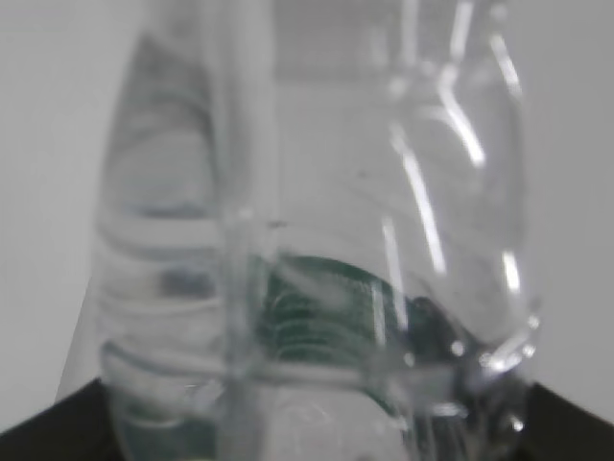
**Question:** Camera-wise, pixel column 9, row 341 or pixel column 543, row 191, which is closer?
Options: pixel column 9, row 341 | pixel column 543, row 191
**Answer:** pixel column 543, row 191

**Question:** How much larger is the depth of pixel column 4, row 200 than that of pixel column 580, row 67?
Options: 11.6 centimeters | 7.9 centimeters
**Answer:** 7.9 centimeters

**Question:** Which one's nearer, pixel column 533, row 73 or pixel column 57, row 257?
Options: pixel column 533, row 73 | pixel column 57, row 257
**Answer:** pixel column 533, row 73

